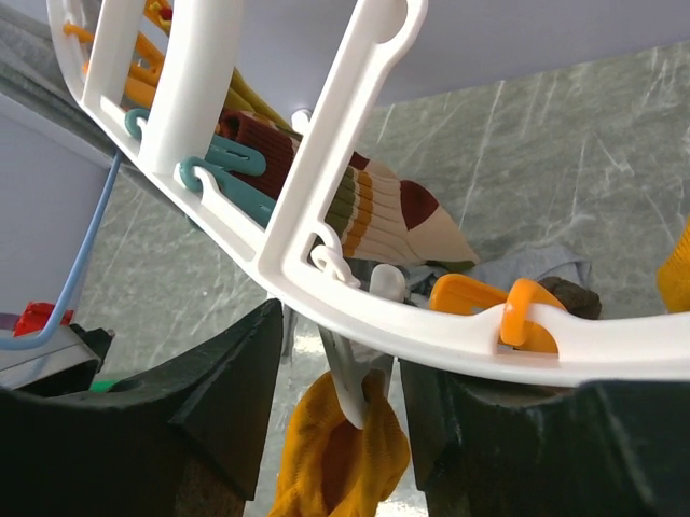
the white clip at column 353, row 360 lateral position vs fingertips - right: 0.6 centimetres
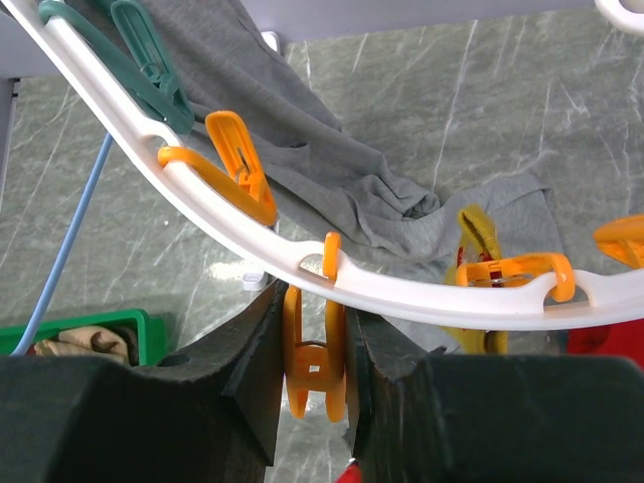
the teal clip at column 151, row 81 lateral position vs fingertips - left: 7.0 centimetres
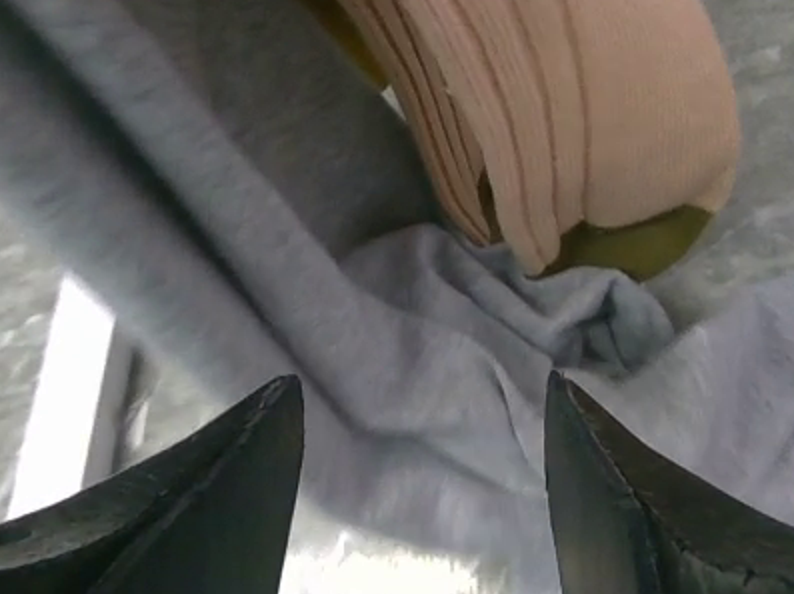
the tan sock at column 577, row 51 lateral position vs fingertips - right: 3.4 centimetres
